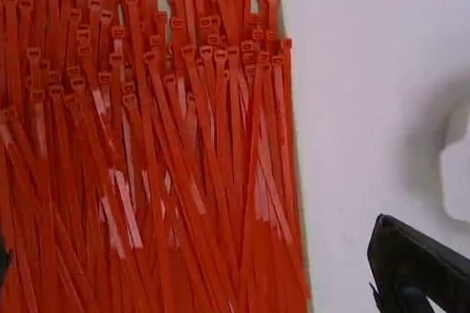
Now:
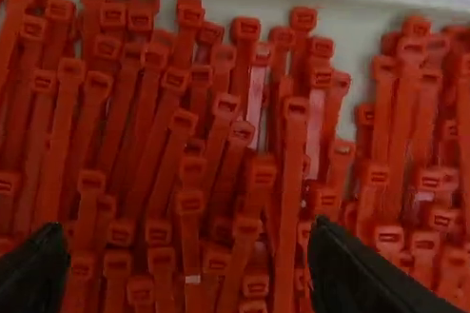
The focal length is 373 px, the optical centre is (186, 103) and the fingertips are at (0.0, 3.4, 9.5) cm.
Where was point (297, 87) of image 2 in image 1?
out of view
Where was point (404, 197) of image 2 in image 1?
[192, 31]
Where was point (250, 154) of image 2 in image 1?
[112, 25]
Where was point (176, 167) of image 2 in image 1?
[75, 37]
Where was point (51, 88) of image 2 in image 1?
[1, 10]
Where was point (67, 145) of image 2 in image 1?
[16, 38]
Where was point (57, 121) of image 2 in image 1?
[8, 26]
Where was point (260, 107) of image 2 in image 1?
[114, 1]
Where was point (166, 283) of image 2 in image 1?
[82, 93]
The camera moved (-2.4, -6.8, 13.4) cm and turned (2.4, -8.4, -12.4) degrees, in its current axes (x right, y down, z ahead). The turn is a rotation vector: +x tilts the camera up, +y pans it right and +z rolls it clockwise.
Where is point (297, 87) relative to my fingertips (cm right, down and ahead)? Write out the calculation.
Same point in image 1: out of view, so can't triangulate
Depth by eye ≈ 13.9 cm
Right of the camera = (x - centre x) * depth / focal length = (297 - 186) * 13.9 / 373 = 4.1 cm
Down from the camera = (y - centre y) * depth / focal length = (87 - 103) * 13.9 / 373 = -0.6 cm
Offset = (right, down, depth) - fingertips = (4.1, -0.6, 13.9) - (0.0, 3.4, 9.5) = (4.1, -4.0, 4.4) cm
Would the fingertips close on that exact spot? no
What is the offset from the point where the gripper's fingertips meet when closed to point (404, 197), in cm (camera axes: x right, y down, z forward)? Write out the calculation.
Same point in image 1: (192, 31)
Lens distortion: small
Without the rotation = (192, 31) rotated by (-2.4, 8.4, 12.4) degrees = (260, 55)
Parallax in x = 260 - 404 = -144 px
Pixels from centre = 260 - 186 = 74 px
Depth = (focal length * move right - pixels from centre * move ahead) / parallax = (373 * (-2.4) - 74 * 13.4) / (-144) = (-895.2 - 991.6) / (-144) = -1886.8 / (-144) = 13.1 cm
Right of the camera = (x - centre x) * depth / focal length = (404 - 186) * 13.1 / 373 = 7.7 cm
Down from the camera = (y - centre y) * depth / focal length = (197 - 103) * 13.1 / 373 = 3.3 cm
Offset = (right, down, depth) - fingertips = (7.7, 3.3, 13.1) - (0.0, 3.4, 9.5) = (7.7, -0.1, 3.6) cm
Would the fingertips close on that exact spot? no
